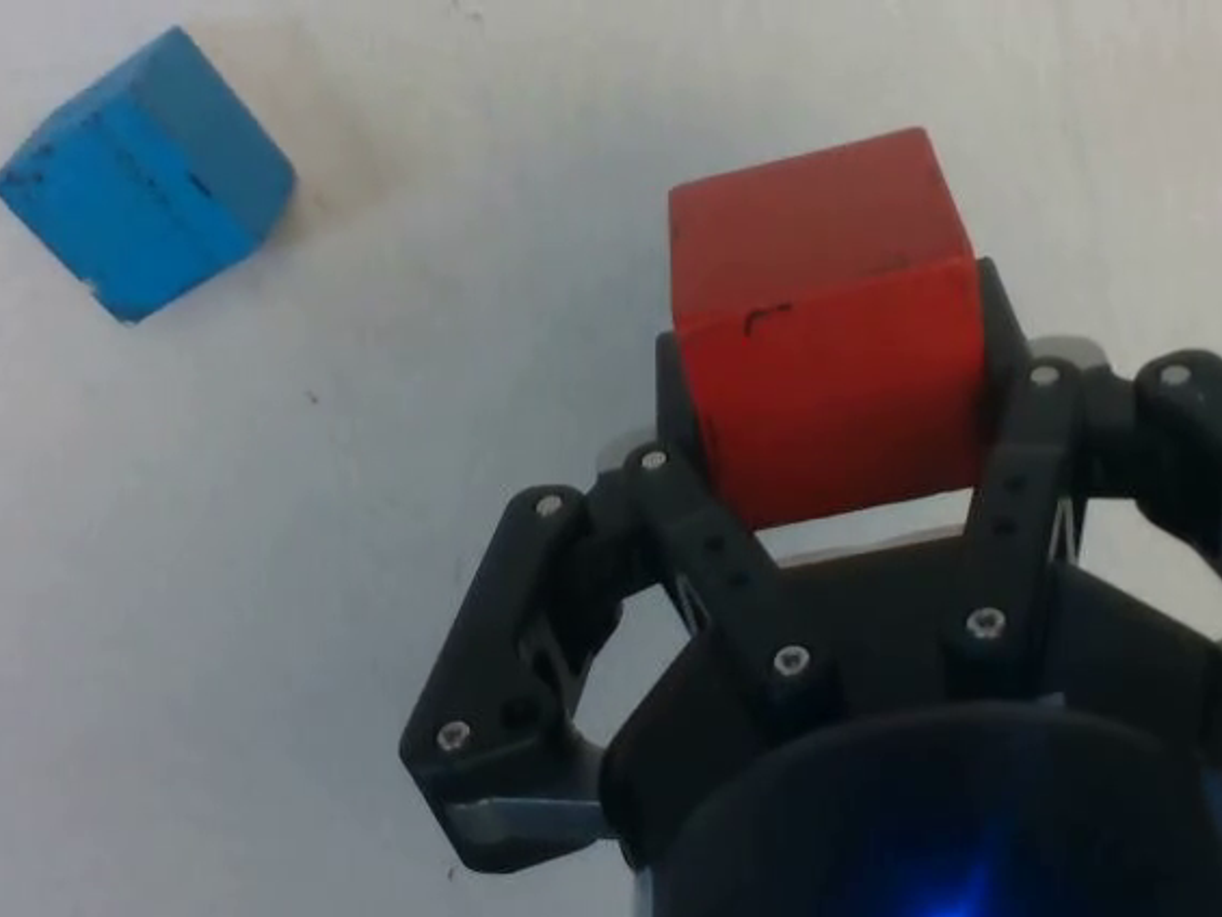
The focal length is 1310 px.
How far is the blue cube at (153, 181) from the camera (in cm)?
36.3
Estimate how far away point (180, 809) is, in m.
0.562
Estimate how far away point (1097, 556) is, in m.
0.505
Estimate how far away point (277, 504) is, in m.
0.464
